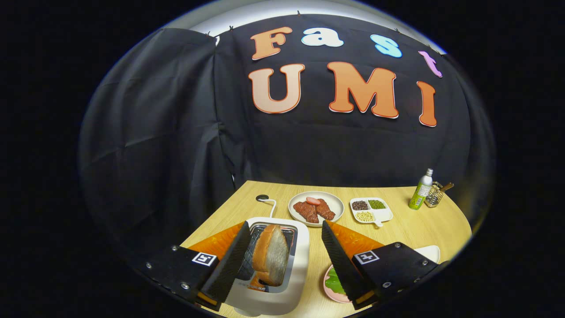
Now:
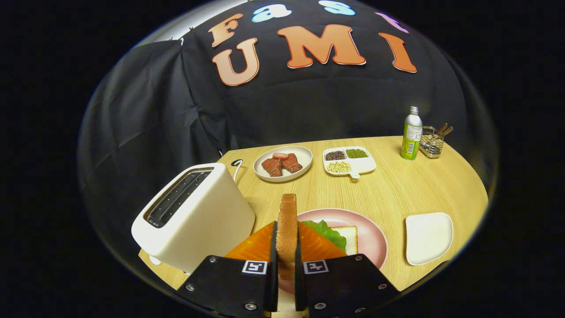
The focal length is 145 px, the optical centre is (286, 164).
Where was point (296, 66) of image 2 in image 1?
[337, 110]
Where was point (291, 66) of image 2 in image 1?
[332, 108]
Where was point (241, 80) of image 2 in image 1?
[276, 108]
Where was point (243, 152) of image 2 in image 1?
[265, 187]
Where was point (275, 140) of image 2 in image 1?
[295, 177]
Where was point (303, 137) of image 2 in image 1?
[323, 179]
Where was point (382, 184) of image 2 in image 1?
[395, 232]
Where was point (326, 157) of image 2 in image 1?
[353, 206]
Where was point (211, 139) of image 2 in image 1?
[227, 161]
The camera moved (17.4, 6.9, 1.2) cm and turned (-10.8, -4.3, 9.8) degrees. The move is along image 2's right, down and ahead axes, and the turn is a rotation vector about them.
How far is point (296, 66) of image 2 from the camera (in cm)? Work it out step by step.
In image 1: (337, 110)
Lens distortion: too large to triangulate
Depth by eye ≈ 52.6 cm
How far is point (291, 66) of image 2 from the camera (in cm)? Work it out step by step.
In image 1: (332, 108)
Lens distortion: too large to triangulate
Depth by eye ≈ 52.8 cm
